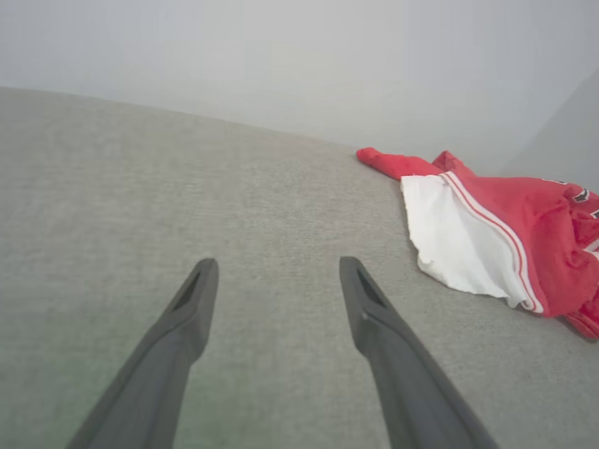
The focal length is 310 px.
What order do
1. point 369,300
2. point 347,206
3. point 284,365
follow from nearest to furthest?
point 369,300 → point 284,365 → point 347,206

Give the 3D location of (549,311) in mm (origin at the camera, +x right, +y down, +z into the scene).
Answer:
(201, 70, 254)

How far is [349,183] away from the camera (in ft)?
1.023

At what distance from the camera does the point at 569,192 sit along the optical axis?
31.4 centimetres

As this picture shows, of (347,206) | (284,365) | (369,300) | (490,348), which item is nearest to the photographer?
(369,300)

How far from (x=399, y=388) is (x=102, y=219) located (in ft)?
0.664

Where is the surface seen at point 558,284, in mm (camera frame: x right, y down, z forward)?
(212, 49, 257)

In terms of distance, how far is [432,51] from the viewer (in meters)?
0.469

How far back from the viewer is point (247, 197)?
0.823ft

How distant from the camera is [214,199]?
239 mm

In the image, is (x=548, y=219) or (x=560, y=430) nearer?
(x=560, y=430)

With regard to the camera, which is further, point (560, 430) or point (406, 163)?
point (406, 163)

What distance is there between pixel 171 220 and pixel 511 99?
0.639 m

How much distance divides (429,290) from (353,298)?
17.2 cm

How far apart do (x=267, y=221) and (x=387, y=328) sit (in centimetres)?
16.9

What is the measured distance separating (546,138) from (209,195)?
30.05 inches

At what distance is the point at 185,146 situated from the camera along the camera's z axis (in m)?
0.280

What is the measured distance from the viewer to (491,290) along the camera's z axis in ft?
0.828

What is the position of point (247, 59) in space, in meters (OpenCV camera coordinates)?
(-0.072, -0.229, 0.415)

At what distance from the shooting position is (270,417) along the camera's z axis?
0.150 metres

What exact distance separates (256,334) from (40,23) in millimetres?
448

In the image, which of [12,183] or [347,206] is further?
[347,206]

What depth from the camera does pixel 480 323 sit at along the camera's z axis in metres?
0.233
